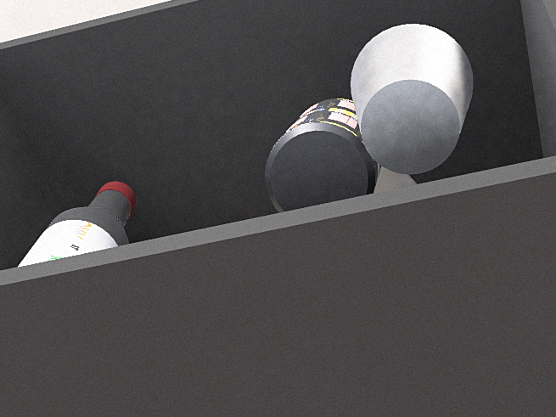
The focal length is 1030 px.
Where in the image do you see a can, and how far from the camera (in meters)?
[320,159], 0.607 meters

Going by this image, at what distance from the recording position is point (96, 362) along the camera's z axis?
0.520 meters

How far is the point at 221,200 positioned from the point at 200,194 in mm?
17

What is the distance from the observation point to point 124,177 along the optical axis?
80.1 centimetres

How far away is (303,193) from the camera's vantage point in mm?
613

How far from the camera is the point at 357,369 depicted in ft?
1.699

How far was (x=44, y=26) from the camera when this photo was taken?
1.227 m

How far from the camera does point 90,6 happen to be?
47.76 inches

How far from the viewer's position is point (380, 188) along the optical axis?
0.705 metres

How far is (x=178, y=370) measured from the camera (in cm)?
52.2

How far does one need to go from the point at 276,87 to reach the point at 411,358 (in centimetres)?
29.7

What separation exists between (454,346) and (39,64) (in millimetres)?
392

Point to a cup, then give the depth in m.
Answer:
[411, 97], 0.557 m

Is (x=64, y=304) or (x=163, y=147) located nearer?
(x=64, y=304)

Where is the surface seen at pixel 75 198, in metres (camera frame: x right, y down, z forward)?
(-0.159, -0.008, 0.814)

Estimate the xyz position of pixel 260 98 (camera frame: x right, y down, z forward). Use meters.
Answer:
(-0.013, -0.080, 0.758)

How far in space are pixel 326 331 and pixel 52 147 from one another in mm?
361
